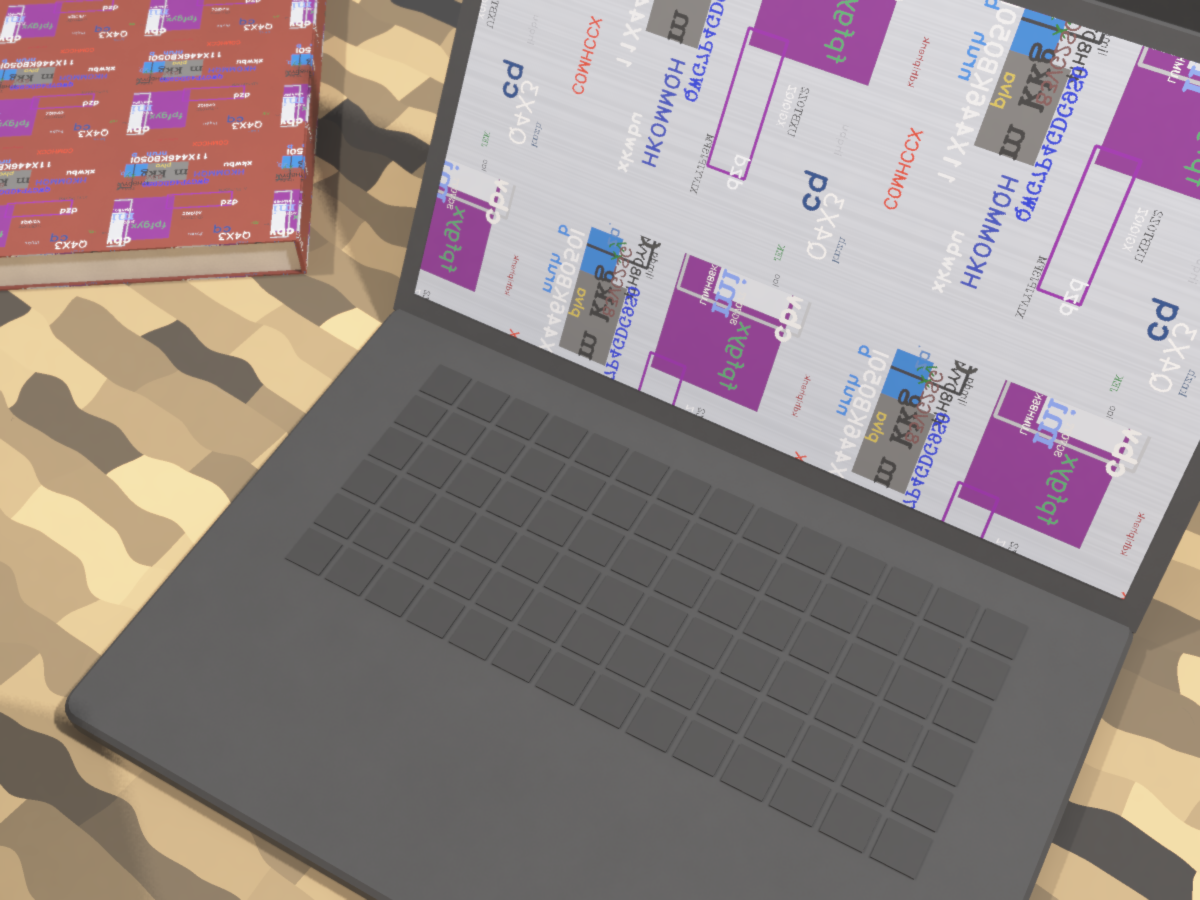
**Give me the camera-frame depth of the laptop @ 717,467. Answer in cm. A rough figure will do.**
60 cm

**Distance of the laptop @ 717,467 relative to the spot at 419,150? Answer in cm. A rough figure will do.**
24 cm

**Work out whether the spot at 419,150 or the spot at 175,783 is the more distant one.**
The spot at 419,150

